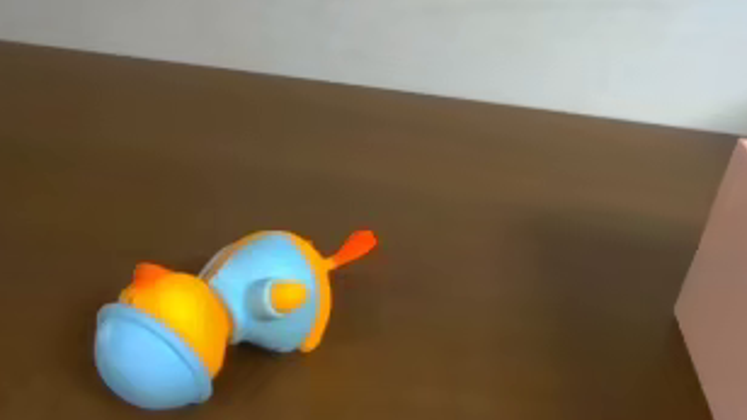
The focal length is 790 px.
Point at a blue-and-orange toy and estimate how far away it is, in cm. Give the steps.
Location: (255, 302)
Opposite edges: (96, 353), (328, 291)
Apparent size = √((328 − 96)² + (353 − 291)²) = 240 px
Real size ≈ 9.7 cm
Depth = focal length × real size / apparent size = 790 × 9.7 / 240 = 31.9 cm
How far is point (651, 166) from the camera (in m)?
0.565
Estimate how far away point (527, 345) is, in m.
0.381
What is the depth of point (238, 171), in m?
0.494
